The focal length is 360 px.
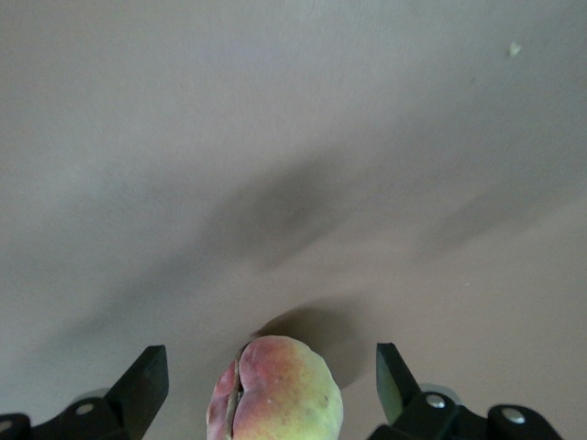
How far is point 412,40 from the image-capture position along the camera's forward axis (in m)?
0.176

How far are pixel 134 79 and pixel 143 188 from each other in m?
0.056

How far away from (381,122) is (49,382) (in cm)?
27.0

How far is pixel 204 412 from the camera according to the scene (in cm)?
24.9

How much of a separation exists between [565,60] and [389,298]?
160 millimetres

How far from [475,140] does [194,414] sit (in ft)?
0.835

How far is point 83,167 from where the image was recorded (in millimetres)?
190

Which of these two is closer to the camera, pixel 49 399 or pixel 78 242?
pixel 78 242

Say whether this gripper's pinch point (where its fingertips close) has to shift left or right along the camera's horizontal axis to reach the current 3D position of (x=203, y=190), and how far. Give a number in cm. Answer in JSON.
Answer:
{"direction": "left", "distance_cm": 4.0}

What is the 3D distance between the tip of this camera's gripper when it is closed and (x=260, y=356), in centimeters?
3.5

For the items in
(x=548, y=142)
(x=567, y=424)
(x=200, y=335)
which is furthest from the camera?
(x=567, y=424)

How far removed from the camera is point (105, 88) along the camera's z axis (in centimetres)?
17.8

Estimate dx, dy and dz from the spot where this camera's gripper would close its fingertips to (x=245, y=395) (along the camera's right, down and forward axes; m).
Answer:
(-0.016, 0.032, 0.021)

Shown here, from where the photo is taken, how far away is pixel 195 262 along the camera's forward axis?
0.210 m

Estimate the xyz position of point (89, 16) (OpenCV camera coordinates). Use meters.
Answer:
(-0.098, -0.097, 0.167)

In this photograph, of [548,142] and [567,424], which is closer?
[548,142]

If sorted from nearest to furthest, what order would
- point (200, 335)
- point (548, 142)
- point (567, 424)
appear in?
point (548, 142), point (200, 335), point (567, 424)

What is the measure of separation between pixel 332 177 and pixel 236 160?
54 mm

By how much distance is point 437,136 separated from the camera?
0.631 feet

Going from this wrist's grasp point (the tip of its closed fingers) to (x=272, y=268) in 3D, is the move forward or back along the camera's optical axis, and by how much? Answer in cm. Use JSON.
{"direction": "forward", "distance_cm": 5.0}

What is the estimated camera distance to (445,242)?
0.702ft

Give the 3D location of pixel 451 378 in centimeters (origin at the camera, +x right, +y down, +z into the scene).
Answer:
(11.1, 11.2, 25.1)

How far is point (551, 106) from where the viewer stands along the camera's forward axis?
18.9 cm

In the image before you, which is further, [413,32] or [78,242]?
[78,242]

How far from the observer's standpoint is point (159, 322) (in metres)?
0.223

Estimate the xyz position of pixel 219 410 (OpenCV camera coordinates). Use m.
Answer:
(-0.042, 0.104, 0.193)

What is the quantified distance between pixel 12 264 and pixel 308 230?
176 millimetres
